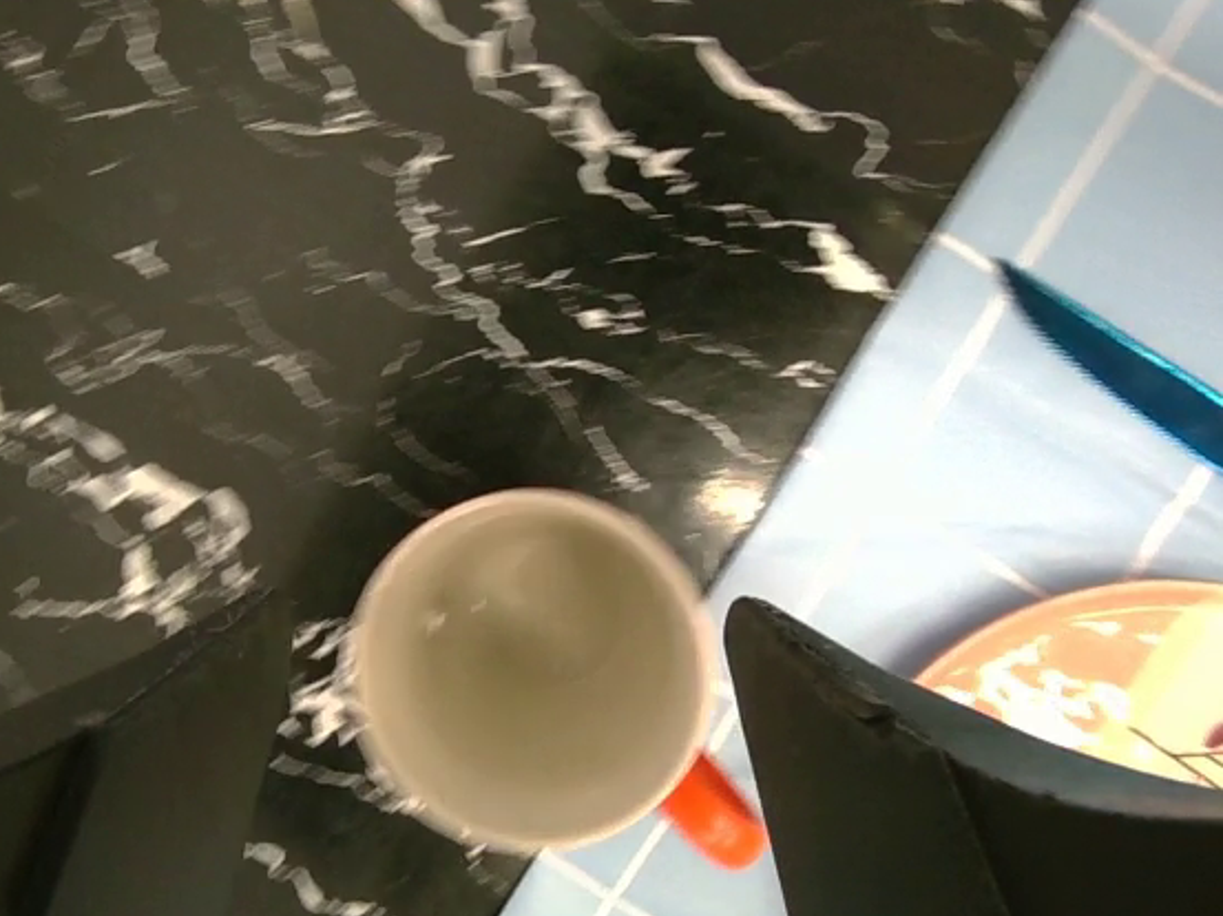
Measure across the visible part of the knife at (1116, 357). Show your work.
True size ~ 1.8 cm
Endpoints: (1098, 382), (1131, 338)
Apparent size = sqrt((1131 - 1098)**2 + (382 - 338)**2) = 55 px
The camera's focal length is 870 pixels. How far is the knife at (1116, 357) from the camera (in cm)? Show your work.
Depth = focal length * true size / apparent size = 870 * 1.8 / 55 = 28.5 cm
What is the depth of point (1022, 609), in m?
0.281
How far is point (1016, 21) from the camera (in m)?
0.279
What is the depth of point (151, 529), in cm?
30.9
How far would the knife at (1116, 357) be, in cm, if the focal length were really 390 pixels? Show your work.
Depth = focal length * true size / apparent size = 390 * 1.8 / 55 = 12.8 cm
